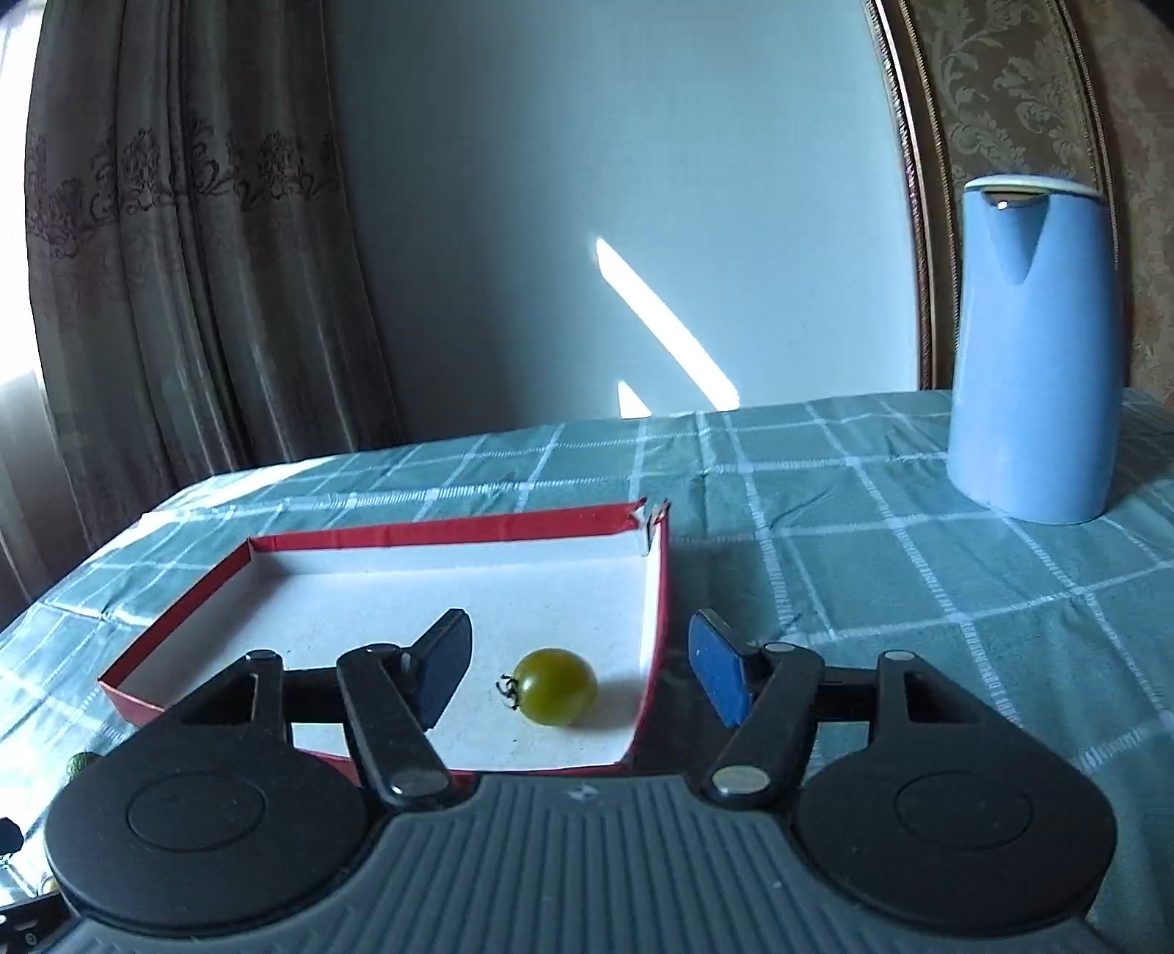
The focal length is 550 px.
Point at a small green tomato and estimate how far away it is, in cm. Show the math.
Position in the image: (555, 687)
Endpoints: (521, 714), (584, 659)
Apparent size = sqrt((584 - 521)^2 + (714 - 659)^2) = 84 px
True size ≈ 3.4 cm
Depth = focal length * true size / apparent size = 550 * 3.4 / 84 = 22.3 cm
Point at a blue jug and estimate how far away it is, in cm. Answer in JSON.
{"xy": [1035, 345], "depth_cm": 25.0}
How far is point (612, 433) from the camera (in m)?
0.572
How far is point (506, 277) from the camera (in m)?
1.118
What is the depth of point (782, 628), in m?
0.252
